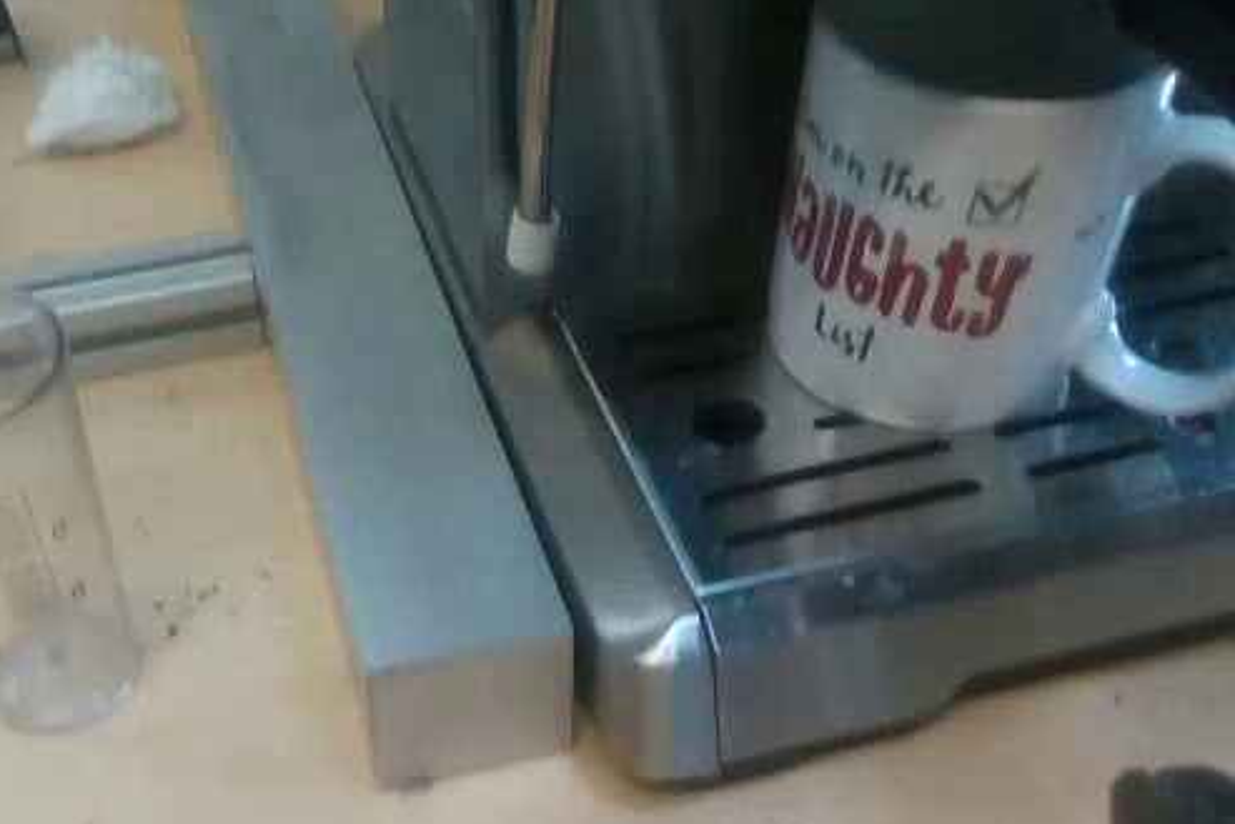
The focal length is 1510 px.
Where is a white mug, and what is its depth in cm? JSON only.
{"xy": [980, 128], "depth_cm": 31.5}
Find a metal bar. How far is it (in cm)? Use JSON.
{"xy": [442, 577], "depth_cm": 36.5}
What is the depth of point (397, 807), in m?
0.38
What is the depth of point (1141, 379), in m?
0.36
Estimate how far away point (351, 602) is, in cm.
36.3
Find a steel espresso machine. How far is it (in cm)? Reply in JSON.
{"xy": [792, 577], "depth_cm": 34.9}
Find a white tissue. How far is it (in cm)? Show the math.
Location: (108, 96)
Edge pixels: (33, 117), (166, 73)
Apparent span = √((166 − 33)² + (117 − 73)²) = 140 px
Real span ≈ 5.2 cm
Depth = focal length × real span ÷ apparent span = 1510 × 5.2 ÷ 140 = 56.1 cm
